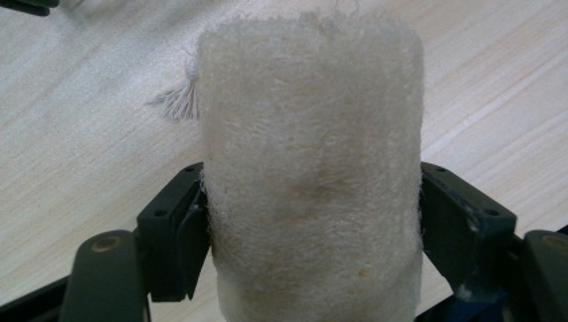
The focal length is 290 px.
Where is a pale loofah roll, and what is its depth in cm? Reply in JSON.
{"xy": [310, 79], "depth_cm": 6.2}
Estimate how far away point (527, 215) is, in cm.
14.6
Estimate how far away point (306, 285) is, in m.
0.072
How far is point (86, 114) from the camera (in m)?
0.106
